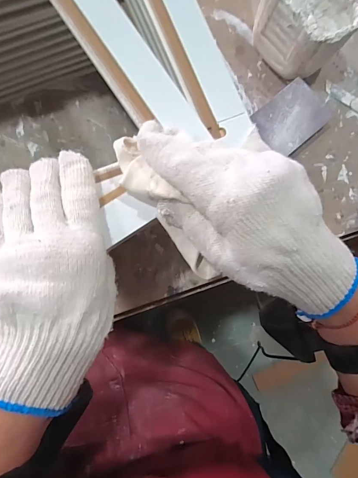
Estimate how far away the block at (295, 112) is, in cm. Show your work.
Edge pixels: (265, 144), (323, 95)
Actual size ≈ 9.9 cm
Size in the image = √((323 - 265)² + (144 - 95)²) = 76 px
Focal length ≈ 320 px
Depth = focal length · actual size / size in the image = 320 · 9.9 / 76 = 41.7 cm
